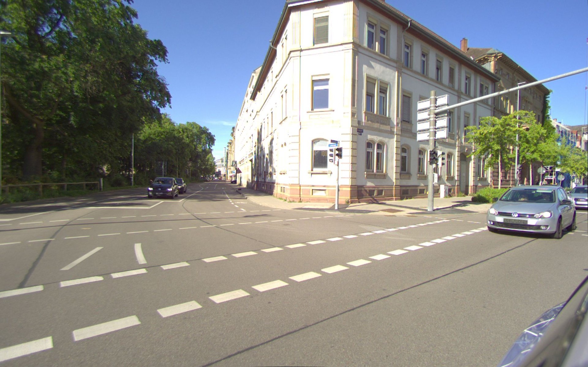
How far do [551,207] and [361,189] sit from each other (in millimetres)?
10541

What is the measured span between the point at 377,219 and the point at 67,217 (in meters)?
11.4

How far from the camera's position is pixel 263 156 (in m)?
33.8

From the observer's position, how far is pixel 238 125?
2995 inches

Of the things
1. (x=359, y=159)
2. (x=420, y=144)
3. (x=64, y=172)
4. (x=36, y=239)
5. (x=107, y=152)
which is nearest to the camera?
(x=36, y=239)

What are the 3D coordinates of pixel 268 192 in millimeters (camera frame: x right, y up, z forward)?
(-2070, -1182, 28926)

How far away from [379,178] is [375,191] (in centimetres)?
88

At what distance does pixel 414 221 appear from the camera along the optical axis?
11.6m

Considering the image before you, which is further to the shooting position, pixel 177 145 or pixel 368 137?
pixel 177 145

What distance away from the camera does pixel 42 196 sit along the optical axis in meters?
18.0

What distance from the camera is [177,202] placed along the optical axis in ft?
57.1

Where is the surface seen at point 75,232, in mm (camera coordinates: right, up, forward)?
(-5614, -1337, 7954)

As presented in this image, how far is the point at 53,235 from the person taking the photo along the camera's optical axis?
24.6 ft

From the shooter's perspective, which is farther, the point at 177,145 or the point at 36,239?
the point at 177,145

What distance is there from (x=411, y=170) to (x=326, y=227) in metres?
15.5

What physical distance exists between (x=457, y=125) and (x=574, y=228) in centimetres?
1881

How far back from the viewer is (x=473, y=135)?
23.9m

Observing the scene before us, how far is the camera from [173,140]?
54.3 meters

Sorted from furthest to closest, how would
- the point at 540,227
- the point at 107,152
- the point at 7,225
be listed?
the point at 107,152 → the point at 7,225 → the point at 540,227

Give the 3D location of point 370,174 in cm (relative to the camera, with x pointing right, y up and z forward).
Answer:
(508, 32, 1927)

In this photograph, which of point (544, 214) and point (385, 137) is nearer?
point (544, 214)

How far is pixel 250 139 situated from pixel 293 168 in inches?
1184

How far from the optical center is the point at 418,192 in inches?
911
